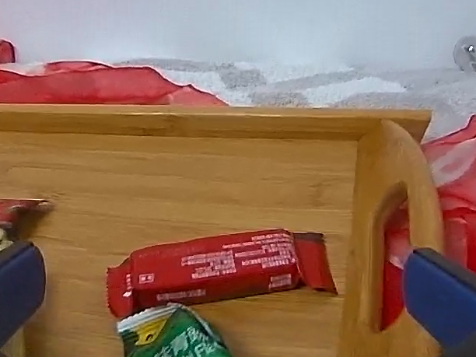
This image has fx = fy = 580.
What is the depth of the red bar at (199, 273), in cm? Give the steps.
True span ≈ 9.3 cm
Opposite edges: (107, 284), (327, 258)
Apparent span = √((327 − 107)² + (284 − 258)²) = 222 px
Depth = focal length × true span ÷ apparent span = 580 × 9.3 ÷ 222 = 24.3 cm
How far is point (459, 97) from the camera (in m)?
0.409
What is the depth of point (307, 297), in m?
0.224
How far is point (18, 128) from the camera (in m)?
0.383
